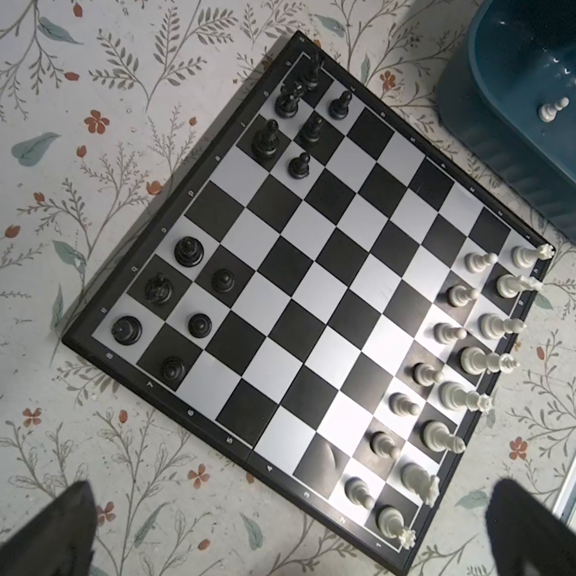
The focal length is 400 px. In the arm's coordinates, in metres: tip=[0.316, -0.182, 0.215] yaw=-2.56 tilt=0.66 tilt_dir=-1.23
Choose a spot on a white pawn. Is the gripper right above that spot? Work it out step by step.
White pawn: at (526, 255)
Where the gripper would land: (237, 403)
Offset right in the picture ≈ 0.239 m
Offset up in the picture ≈ 0.105 m
Picture right, in the arm's axes = (cos(yaw), sin(yaw)) = (cos(-2.56), sin(-2.56)) = (-0.836, -0.549)
Picture up, in the arm's axes = (-sin(yaw), cos(yaw)) = (0.549, -0.836)
Move = offset right · picture right + offset up · picture up = 0.239 · (-0.836, -0.549) + 0.105 · (0.549, -0.836) = (-0.142, -0.219) m
Goal = tip + move = (0.316, -0.182) + (-0.142, -0.219) = (0.174, -0.401) m
Distance to move = √((-0.142)² + (-0.219)²) = 0.261 m
Lined up (within 0.02 m)? 0.261 ≥ 0.02, so no
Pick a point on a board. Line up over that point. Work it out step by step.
Board: at (344, 246)
Where the gripper would land: (237, 403)
Offset right in the picture ≈ 0.079 m
Offset up in the picture ≈ 0.106 m
Picture right, in the arm's axes = (cos(yaw), sin(yaw)) = (cos(-2.56), sin(-2.56)) = (-0.836, -0.549)
Picture up, in the arm's axes = (-sin(yaw), cos(yaw)) = (0.549, -0.836)
Move = offset right · picture right + offset up · picture up = 0.079 · (-0.836, -0.549) + 0.106 · (0.549, -0.836) = (-0.008, -0.132) m
Goal = tip + move = (0.316, -0.182) + (-0.008, -0.132) = (0.308, -0.314) m
Distance to move = √((-0.008)² + (-0.132)²) = 0.132 m
Lined up before the move (within 0.02 m)? 0.132 ≥ 0.02, so no
